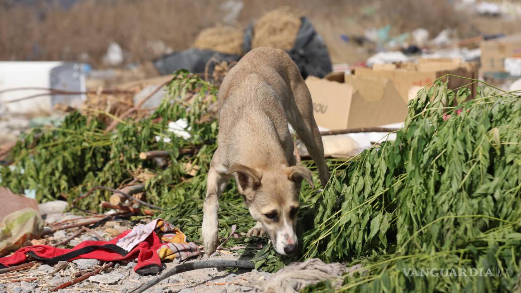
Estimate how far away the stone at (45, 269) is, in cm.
466.8
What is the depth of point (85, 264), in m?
4.59
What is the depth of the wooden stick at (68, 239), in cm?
546.7
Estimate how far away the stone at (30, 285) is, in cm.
430.9
